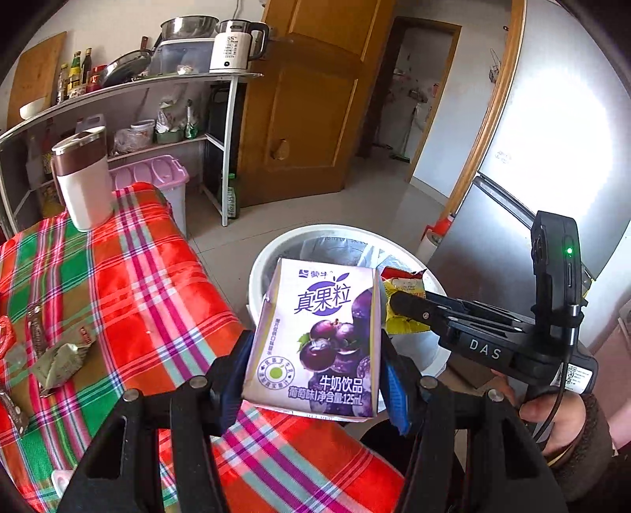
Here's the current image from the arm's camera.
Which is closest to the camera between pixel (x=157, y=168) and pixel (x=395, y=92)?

Pixel (x=157, y=168)

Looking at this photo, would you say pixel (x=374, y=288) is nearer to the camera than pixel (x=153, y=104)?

Yes

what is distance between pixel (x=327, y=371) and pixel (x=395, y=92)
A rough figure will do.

Approx. 349 cm

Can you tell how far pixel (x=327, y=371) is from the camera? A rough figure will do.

Approx. 9 cm

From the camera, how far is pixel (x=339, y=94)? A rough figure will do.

Approx. 110 cm

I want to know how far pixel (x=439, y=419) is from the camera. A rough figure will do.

Approx. 5 cm

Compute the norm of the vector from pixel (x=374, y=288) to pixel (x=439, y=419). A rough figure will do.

Approx. 7 cm

